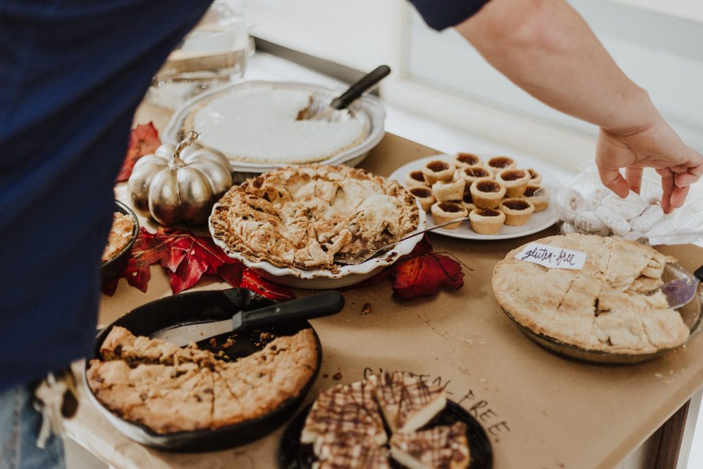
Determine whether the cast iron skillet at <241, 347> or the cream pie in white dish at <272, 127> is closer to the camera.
the cast iron skillet
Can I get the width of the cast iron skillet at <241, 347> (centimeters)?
approximately 23.9 cm
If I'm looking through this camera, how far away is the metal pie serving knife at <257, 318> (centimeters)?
approximately 99.7 cm
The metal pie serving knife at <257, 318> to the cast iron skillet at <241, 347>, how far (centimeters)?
approximately 4.5 cm
